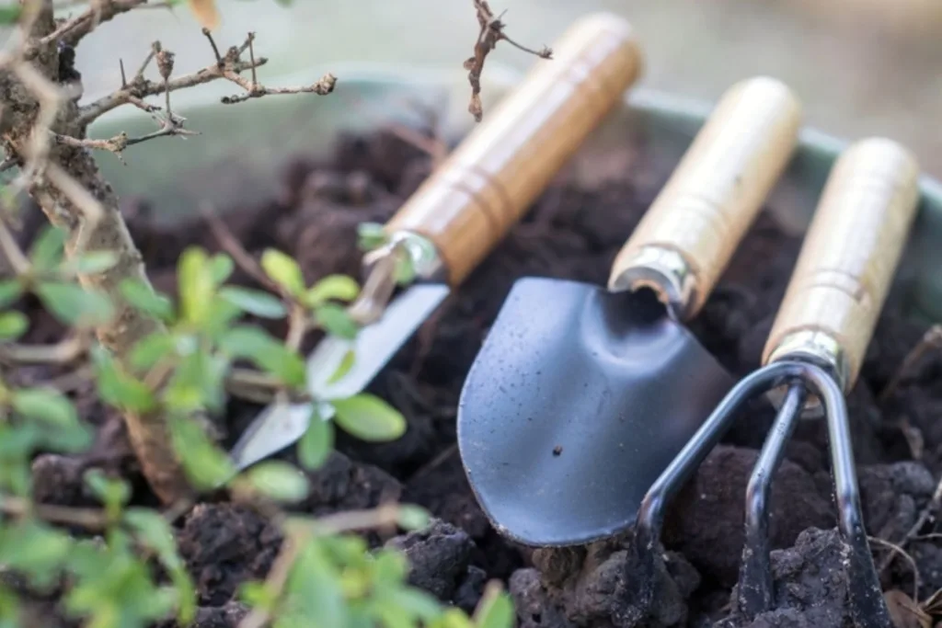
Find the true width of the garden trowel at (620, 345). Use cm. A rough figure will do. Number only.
6
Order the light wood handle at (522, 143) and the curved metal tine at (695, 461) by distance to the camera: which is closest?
curved metal tine
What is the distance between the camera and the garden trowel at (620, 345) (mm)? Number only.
413
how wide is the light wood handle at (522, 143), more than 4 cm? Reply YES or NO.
NO
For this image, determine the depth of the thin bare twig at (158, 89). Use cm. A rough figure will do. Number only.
34
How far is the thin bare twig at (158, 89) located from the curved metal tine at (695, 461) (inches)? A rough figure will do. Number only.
6
